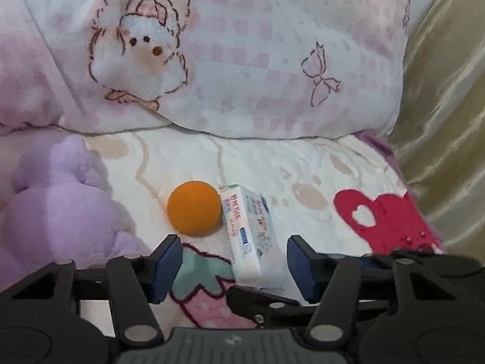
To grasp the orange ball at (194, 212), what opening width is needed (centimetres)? approx. 4.1 centimetres
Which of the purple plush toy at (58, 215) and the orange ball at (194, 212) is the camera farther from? the orange ball
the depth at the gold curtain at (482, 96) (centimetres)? approx. 57.8 centimetres
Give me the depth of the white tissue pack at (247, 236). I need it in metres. approx. 0.219 metres
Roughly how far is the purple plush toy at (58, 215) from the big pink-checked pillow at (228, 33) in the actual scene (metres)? approx. 0.215 metres
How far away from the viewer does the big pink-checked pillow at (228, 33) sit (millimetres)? approx. 278 millimetres
